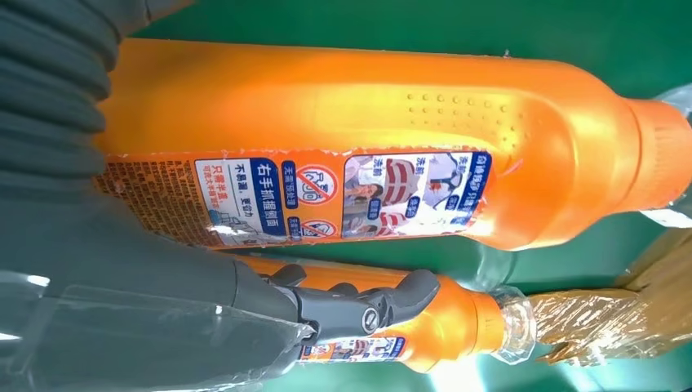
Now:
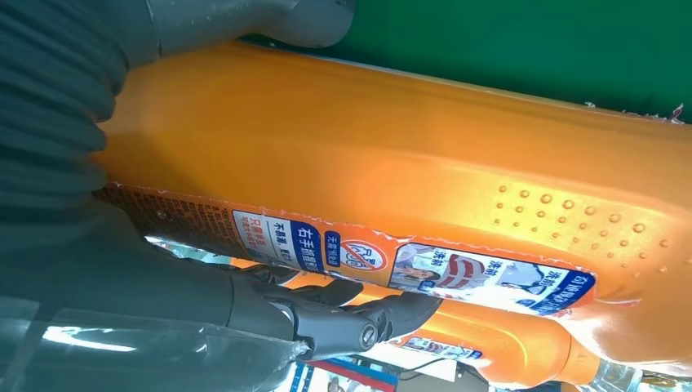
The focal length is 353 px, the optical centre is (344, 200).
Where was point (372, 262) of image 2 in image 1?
[325, 189]
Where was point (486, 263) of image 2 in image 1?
[414, 161]
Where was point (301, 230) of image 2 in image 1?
[260, 167]
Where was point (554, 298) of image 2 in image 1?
[470, 186]
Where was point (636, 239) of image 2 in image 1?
[505, 117]
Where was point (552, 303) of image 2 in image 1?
[471, 193]
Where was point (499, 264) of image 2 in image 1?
[423, 159]
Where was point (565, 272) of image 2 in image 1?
[470, 155]
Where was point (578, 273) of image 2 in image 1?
[479, 154]
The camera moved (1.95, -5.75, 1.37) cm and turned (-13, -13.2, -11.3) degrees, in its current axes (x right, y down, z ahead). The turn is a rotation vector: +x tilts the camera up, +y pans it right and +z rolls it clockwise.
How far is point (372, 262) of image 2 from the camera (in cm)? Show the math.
Same point in image 1: (325, 189)
Lens distortion: small
With the camera's turn undone = (325, 189) rotated by (13, 13.2, 11.3) degrees = (418, 111)
Shift in y = 111 - 262 = -151 px
Pixels from centre = 111 - 200 = -89 px
Depth = (focal length × move down - pixels from centre × move ahead) / shift = (353 × (-5.75) - (-89) × 1.37) / (-151) = (-2029.75 - (-121.93)) / (-151) = -1907.82 / (-151) = 12.6 cm
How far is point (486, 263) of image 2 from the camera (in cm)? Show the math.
Same point in image 1: (414, 161)
Lens distortion: small
With the camera's turn undone = (414, 161) rotated by (13, 13.2, 11.3) degrees = (526, 95)
Shift in y = 95 - 263 = -168 px
Pixels from centre = 95 - 200 = -105 px
Depth = (focal length × move down - pixels from centre × move ahead) / shift = (353 × (-5.75) - (-105) × 1.37) / (-168) = (-2029.75 - (-143.85)) / (-168) = -1885.9 / (-168) = 11.2 cm
